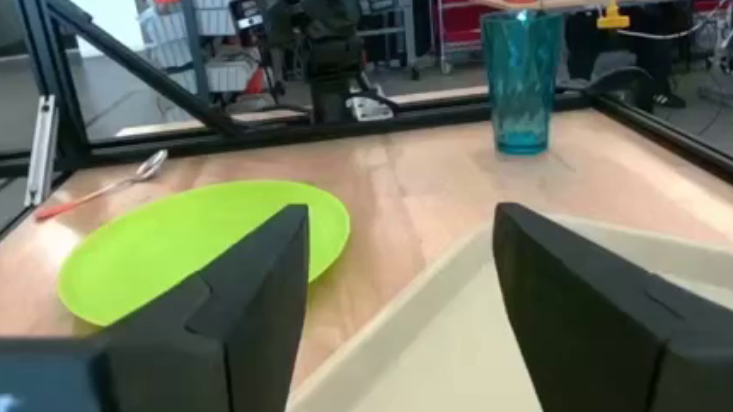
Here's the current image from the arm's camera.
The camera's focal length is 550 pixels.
approx. length of the cup: 0.159 meters.
the small orange-handled metal spoon-the cup closer to camera: The cup.
width of the cup: 0.070 meters.
